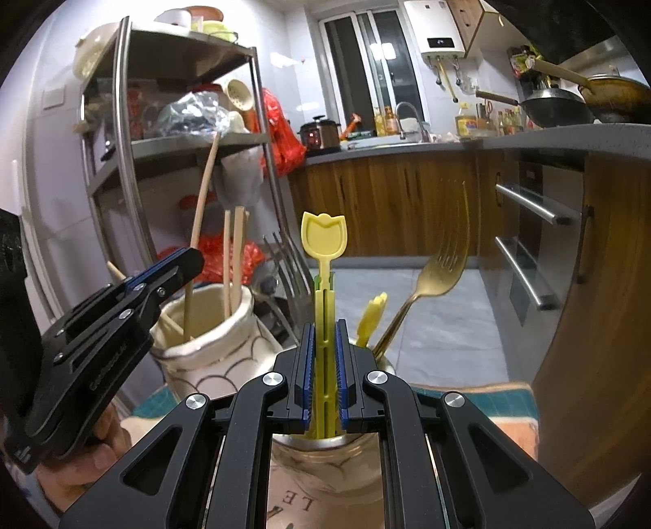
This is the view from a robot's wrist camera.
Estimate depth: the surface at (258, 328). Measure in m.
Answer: 0.156 m
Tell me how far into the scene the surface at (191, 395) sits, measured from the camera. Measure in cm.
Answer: 6.6 cm
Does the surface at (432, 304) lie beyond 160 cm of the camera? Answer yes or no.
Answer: No
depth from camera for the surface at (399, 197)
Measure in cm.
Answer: 140.5 cm
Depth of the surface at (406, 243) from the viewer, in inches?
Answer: 59.6 in
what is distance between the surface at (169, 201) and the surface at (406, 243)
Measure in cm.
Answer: 131.9 cm
